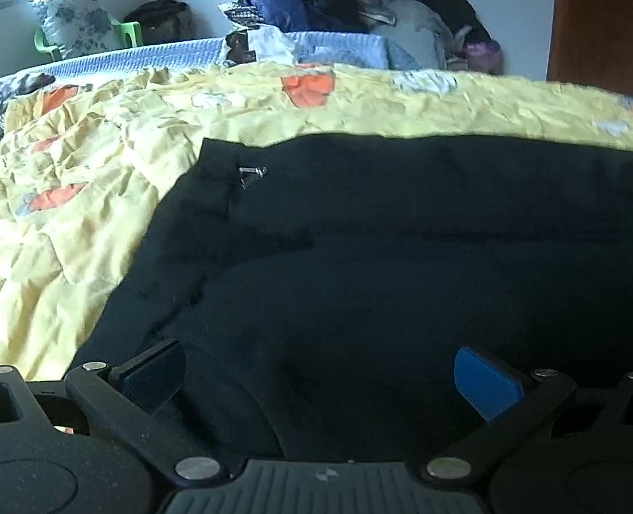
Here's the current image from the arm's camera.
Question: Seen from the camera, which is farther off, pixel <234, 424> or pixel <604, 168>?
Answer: pixel <604, 168>

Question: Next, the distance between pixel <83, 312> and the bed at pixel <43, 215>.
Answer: approximately 17.1 centimeters

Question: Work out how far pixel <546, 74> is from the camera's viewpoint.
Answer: approximately 206.8 centimeters

